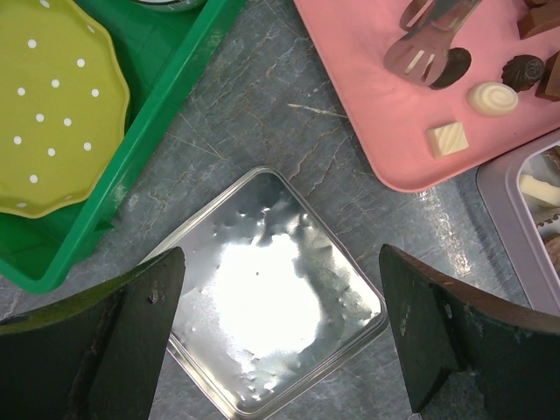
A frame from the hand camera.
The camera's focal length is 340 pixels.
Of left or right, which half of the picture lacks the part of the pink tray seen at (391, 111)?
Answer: left
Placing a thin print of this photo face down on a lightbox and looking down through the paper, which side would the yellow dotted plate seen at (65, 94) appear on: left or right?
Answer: right
